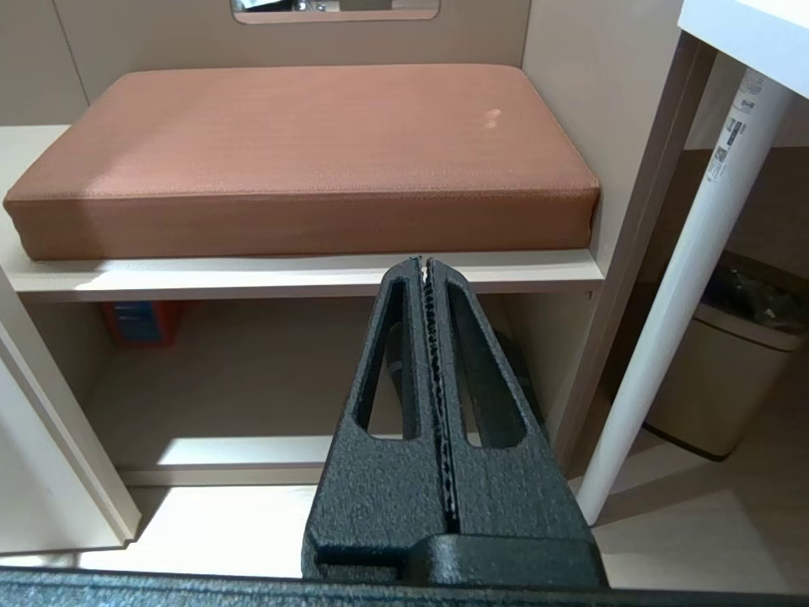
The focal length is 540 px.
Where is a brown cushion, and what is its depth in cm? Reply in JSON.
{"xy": [346, 158], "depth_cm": 65.3}
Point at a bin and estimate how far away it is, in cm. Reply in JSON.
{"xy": [758, 308], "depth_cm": 74.7}
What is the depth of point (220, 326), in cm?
108.9
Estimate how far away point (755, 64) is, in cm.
36.1
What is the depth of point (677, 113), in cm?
48.9
